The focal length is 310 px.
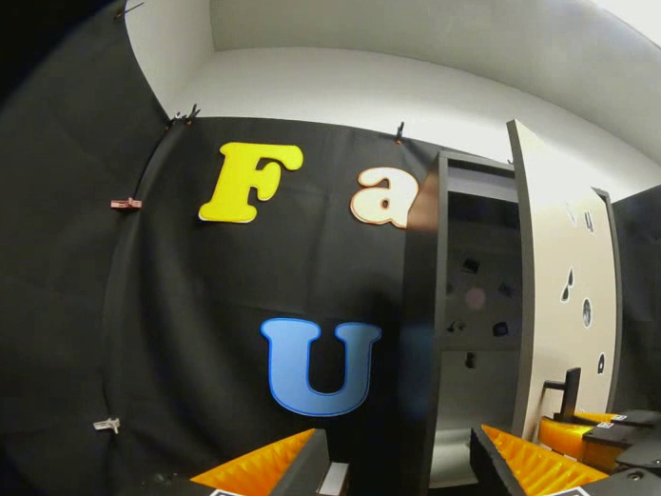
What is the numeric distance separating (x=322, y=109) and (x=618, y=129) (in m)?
2.21

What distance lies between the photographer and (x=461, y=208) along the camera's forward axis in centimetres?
60.2

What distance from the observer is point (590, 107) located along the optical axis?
1.38 m

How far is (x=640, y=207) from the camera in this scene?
0.76 metres

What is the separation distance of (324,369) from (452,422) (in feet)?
1.25

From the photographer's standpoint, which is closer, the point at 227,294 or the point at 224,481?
the point at 224,481

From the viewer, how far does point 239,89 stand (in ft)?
3.69

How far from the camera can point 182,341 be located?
744 millimetres

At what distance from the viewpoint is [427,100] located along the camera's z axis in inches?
50.88

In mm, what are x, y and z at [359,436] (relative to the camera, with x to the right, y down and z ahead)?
(55, 605, 713)

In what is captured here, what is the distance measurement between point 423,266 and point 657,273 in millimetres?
1022

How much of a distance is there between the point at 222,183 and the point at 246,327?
49.7 centimetres

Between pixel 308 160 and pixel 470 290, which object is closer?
pixel 470 290

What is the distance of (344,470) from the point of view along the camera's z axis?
1.643ft

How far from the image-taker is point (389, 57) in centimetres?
141.9

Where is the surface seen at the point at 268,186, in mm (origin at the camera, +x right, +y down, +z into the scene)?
(-197, -219, 925)

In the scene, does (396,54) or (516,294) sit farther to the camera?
(396,54)
